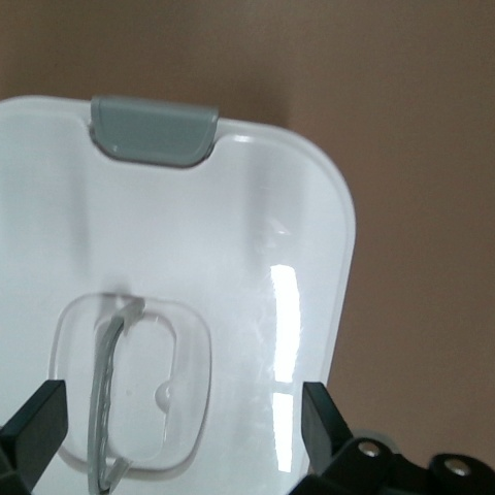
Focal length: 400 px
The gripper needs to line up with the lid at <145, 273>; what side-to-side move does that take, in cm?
My estimate is 2.6 cm left.
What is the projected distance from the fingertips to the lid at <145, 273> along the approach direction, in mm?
68 mm more.
